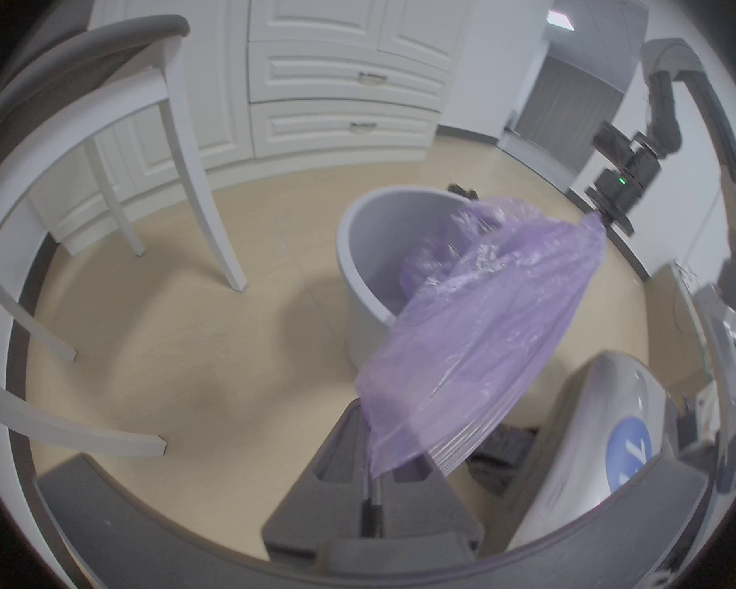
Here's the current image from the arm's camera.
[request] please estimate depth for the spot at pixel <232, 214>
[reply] approximately 52.1 cm
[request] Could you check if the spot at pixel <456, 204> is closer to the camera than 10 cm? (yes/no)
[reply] no
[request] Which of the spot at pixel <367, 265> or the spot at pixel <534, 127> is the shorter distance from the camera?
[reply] the spot at pixel <367, 265>
